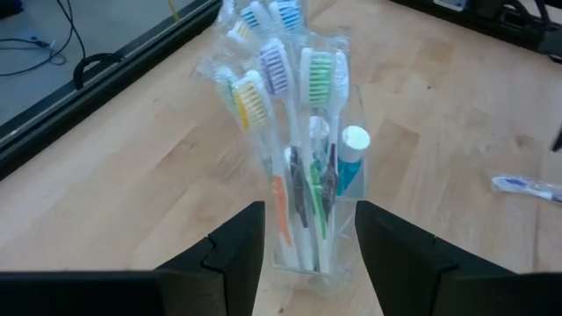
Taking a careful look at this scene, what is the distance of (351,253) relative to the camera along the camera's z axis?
0.27m

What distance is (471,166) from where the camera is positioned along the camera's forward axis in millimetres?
329

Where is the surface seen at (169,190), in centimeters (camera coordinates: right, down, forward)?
(-11.5, 3.0, 28.8)

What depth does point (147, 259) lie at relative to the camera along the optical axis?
0.25m

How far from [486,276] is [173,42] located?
438 mm

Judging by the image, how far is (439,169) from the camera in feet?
1.06

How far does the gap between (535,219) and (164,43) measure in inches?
19.25

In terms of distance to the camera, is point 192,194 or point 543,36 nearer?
point 192,194

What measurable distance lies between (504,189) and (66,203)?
45.9 cm

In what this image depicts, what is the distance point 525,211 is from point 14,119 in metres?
1.88

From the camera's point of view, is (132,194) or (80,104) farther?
(80,104)

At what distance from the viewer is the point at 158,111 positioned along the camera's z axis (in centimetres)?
34.0

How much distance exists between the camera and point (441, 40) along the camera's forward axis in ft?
1.51

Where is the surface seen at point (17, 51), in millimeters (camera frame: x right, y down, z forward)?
(-1507, -619, 1597)

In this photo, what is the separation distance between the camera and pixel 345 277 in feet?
0.83

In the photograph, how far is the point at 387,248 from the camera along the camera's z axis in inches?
3.15

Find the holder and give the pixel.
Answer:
(302, 167)

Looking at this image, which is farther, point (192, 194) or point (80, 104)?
point (80, 104)
